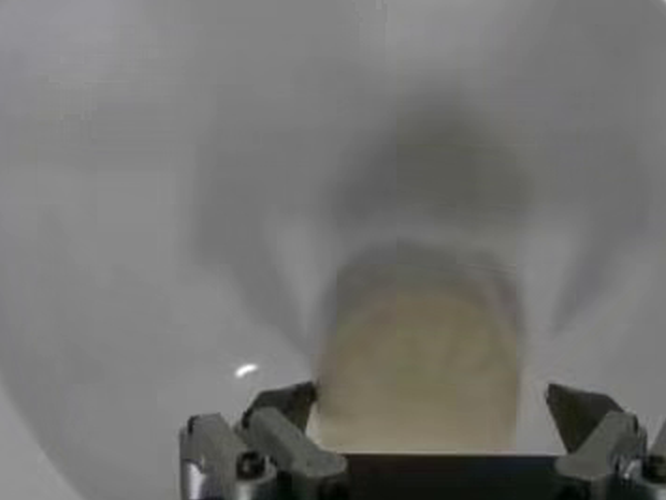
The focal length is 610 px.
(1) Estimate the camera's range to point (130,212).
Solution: Point (130,212) sits about 24.6cm away.
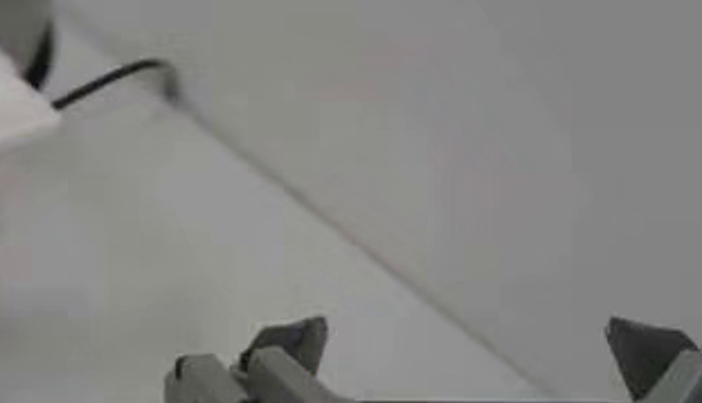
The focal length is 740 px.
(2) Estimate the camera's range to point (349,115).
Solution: Point (349,115) sits about 52.2cm away.
